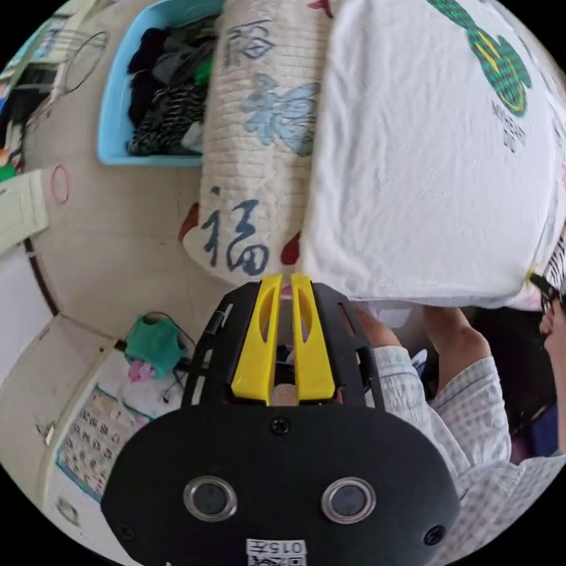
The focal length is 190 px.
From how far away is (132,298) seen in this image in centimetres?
83.9

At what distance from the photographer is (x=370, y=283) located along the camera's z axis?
19.2 centimetres

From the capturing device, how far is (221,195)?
17.6cm

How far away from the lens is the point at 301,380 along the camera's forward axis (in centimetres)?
6.6

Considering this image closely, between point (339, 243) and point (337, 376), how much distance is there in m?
0.135

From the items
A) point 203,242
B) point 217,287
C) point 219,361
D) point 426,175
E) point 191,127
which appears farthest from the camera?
point 217,287

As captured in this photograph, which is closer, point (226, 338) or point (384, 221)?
point (226, 338)

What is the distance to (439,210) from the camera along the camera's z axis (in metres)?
0.155

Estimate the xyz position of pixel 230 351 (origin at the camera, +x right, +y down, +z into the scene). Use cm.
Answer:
(-2.1, 2.8, 7.5)

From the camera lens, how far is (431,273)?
182mm

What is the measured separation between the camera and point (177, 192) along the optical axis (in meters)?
0.582

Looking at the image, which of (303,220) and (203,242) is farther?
(203,242)

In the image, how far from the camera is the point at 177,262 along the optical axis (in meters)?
0.735

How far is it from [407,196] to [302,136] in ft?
0.374

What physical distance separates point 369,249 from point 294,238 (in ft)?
0.248

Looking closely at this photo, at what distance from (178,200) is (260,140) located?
0.602 m

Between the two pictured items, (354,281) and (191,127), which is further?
(191,127)

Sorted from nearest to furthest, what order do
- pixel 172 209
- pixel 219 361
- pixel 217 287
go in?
pixel 219 361 → pixel 172 209 → pixel 217 287

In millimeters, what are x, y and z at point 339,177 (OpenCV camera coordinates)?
(50, -92, 149)

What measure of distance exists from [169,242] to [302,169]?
0.712m

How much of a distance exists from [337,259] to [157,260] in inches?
31.83

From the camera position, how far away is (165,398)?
88.3 cm

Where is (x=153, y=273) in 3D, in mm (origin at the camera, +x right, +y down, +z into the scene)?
(-583, -37, 762)
